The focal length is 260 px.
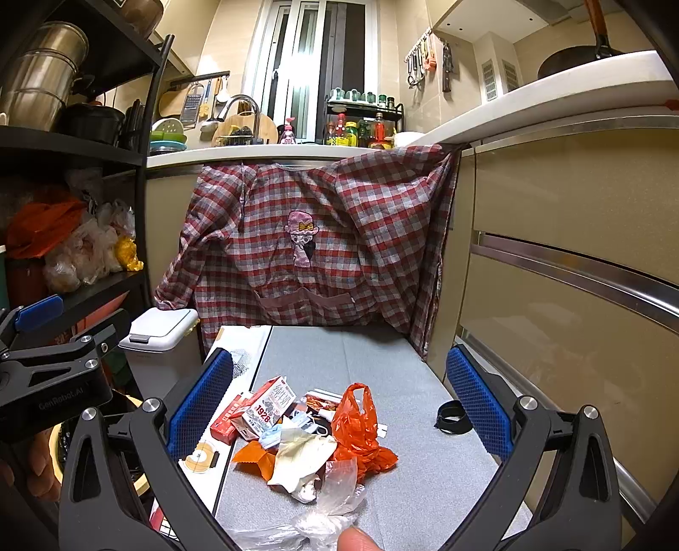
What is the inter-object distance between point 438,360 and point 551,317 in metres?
0.31

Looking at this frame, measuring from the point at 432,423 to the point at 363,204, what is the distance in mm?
452

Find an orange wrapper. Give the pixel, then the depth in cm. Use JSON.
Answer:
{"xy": [254, 459], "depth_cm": 25.1}

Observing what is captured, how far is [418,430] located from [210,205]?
2.371 ft

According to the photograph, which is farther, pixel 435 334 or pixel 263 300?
pixel 263 300

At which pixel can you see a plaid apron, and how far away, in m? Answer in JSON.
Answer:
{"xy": [314, 246], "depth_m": 0.676}

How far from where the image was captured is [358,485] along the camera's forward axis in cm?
23.1

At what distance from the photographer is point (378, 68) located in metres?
1.14

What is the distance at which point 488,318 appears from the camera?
14.38 inches

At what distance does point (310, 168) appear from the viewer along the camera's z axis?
27.27 inches

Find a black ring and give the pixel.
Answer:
(452, 417)

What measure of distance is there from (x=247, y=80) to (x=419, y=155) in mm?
1264

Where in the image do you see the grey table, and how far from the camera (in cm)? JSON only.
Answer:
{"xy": [339, 352], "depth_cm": 61.3}

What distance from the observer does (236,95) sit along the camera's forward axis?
34.29 inches

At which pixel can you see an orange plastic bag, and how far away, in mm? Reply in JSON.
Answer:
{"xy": [359, 428], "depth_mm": 260}

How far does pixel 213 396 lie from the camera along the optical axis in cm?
8.8

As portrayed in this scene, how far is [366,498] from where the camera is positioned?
0.24 m

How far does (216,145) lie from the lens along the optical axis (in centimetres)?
101.5

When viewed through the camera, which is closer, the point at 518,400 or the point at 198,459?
the point at 518,400

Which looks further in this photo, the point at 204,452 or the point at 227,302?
the point at 227,302

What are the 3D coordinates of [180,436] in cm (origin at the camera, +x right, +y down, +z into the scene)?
(-5.1, 5.1, 6.1)

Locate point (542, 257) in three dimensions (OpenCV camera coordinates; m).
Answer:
(0.256, -0.026, 0.257)

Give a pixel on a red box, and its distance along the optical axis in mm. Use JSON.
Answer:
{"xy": [226, 417], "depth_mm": 334}
